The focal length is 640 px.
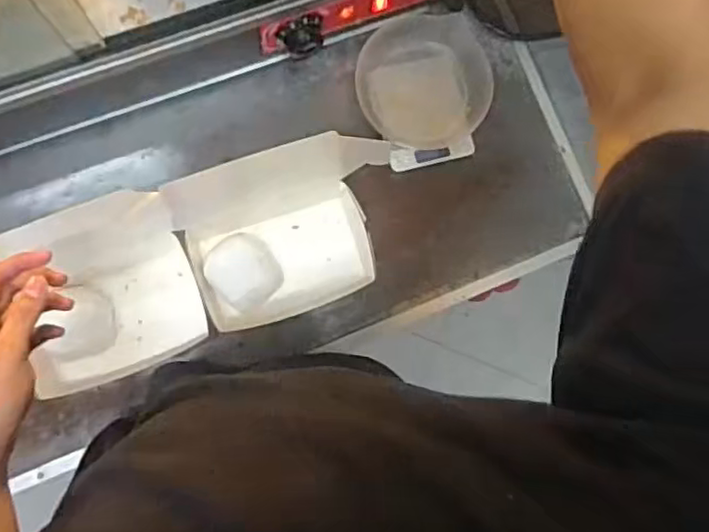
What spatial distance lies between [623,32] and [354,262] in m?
0.457

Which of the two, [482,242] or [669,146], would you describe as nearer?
[669,146]

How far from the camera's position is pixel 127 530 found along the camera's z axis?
33.2 cm

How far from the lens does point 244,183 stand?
729mm

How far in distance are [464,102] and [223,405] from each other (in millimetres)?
502

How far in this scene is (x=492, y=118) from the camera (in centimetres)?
77.0

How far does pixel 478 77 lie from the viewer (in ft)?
2.510

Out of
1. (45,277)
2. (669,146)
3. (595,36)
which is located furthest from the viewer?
(45,277)

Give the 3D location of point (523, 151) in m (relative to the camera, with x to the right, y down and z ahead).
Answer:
(0.204, -0.138, 0.766)

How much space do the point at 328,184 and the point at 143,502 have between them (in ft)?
1.565

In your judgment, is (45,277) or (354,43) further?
(354,43)

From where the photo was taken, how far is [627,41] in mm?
334

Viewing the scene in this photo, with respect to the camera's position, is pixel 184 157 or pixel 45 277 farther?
pixel 184 157

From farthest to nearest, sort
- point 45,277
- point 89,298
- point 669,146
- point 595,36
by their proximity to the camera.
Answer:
point 89,298 → point 45,277 → point 595,36 → point 669,146

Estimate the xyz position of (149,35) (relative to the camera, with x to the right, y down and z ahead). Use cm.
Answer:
(-19.9, -22.4, 63.3)

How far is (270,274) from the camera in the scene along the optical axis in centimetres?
73.8

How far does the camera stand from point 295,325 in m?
0.750

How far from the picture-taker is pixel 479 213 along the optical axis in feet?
2.560

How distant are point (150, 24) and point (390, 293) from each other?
379mm

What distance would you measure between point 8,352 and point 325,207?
398 millimetres

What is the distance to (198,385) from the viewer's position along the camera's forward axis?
0.463 metres

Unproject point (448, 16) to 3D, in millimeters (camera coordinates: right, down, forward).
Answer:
(113, -298, 764)
